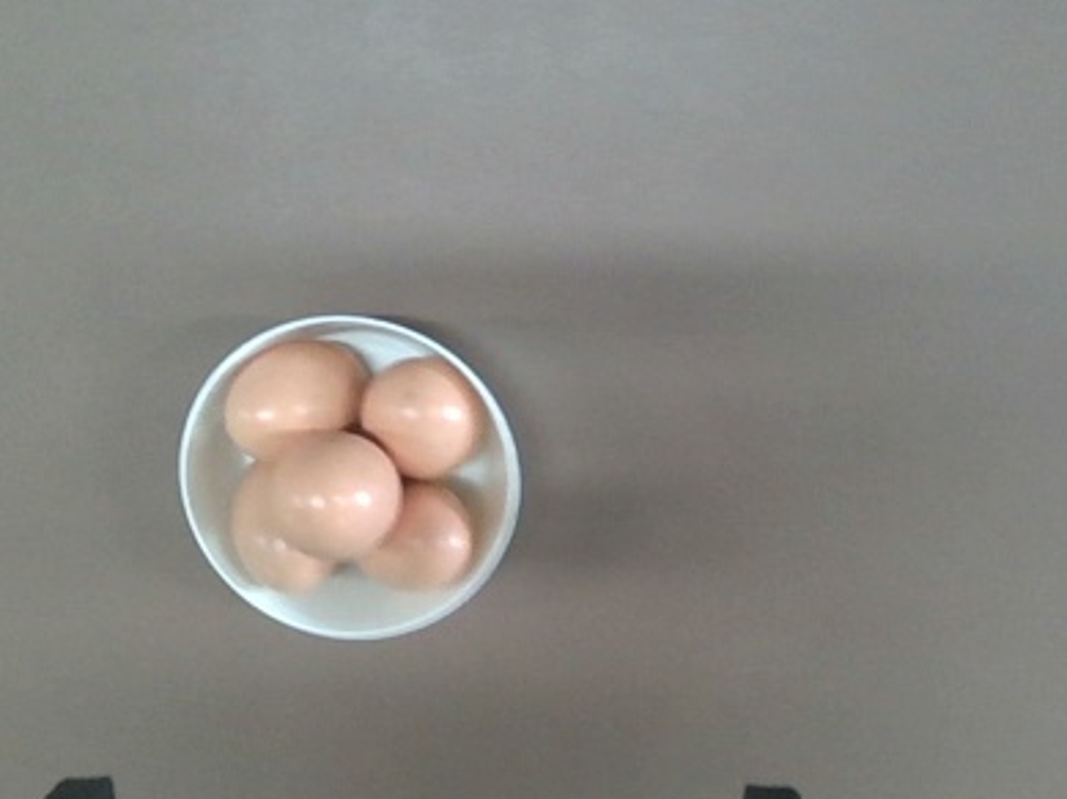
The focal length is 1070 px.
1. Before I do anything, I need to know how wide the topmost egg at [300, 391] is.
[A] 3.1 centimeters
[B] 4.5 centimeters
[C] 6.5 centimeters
[A]
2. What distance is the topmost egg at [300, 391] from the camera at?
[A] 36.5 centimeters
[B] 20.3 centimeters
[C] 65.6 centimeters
[A]
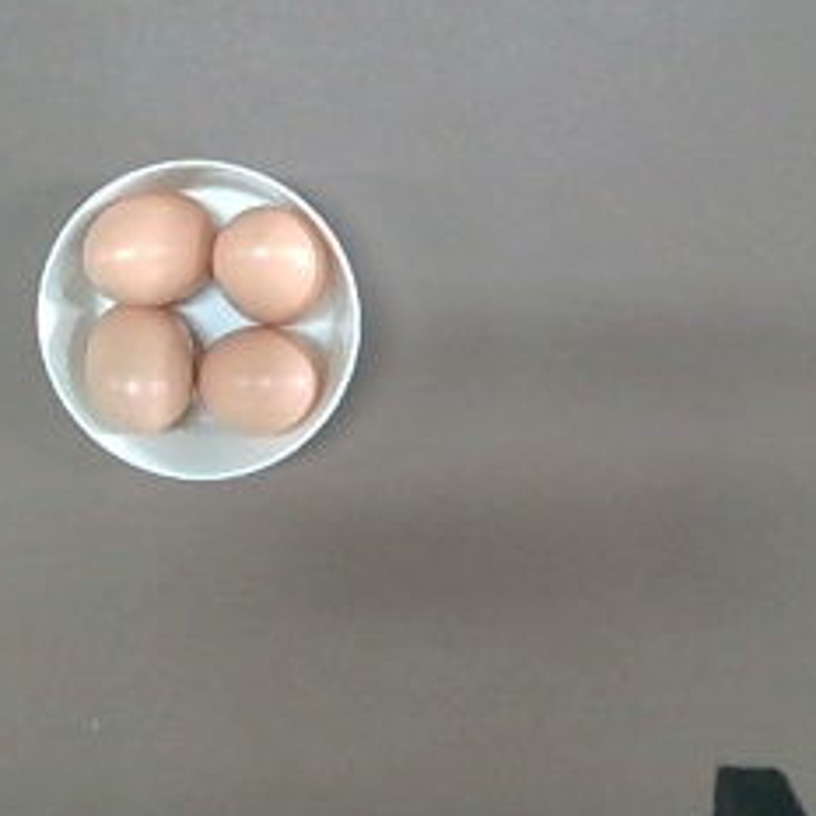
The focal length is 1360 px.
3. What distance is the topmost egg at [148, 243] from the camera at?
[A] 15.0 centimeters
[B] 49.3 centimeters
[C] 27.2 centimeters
[B]
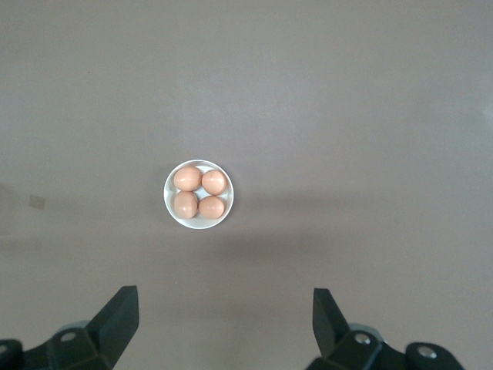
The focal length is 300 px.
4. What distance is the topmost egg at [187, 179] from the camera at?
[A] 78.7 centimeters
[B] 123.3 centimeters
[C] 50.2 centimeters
[C]
